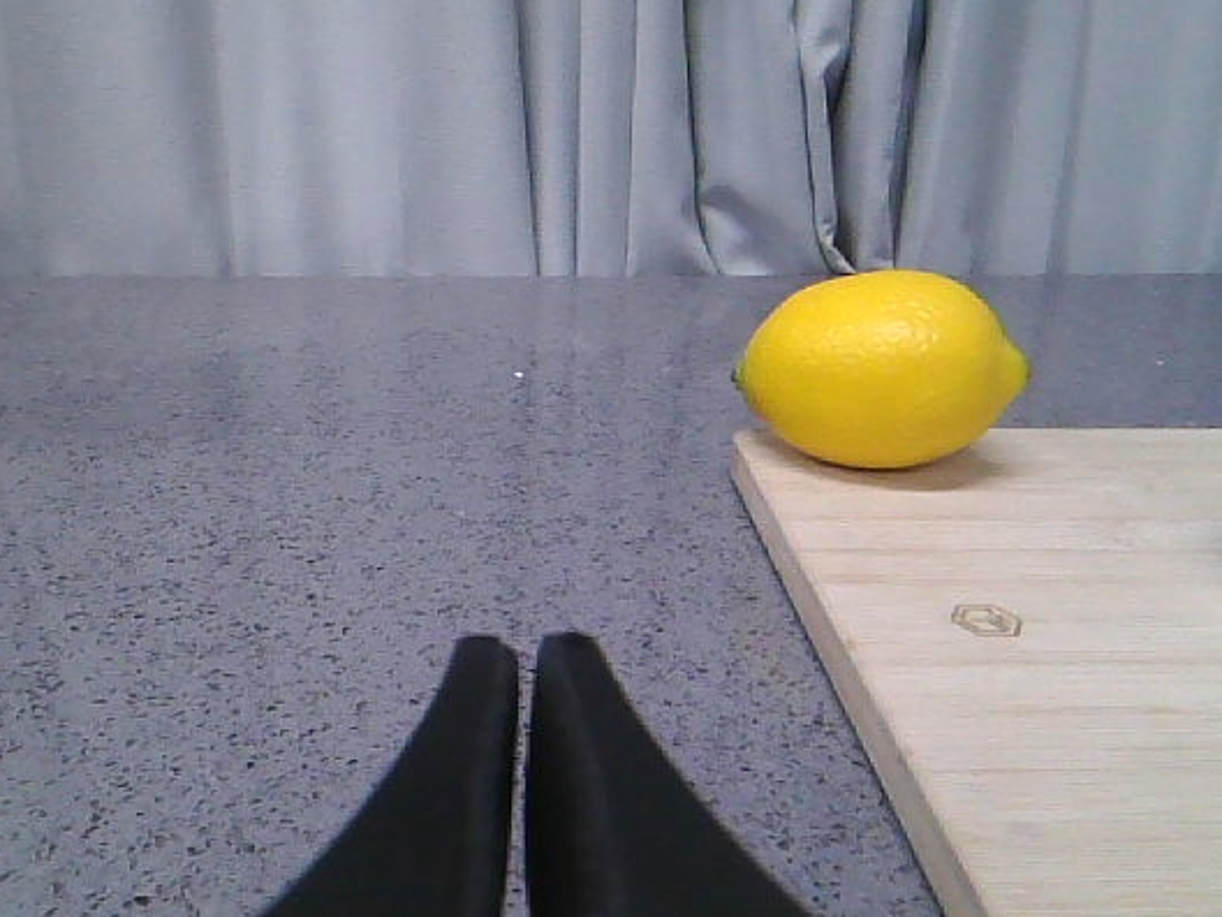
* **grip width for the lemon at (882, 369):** 7.4 cm
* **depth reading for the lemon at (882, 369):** 35.9 cm
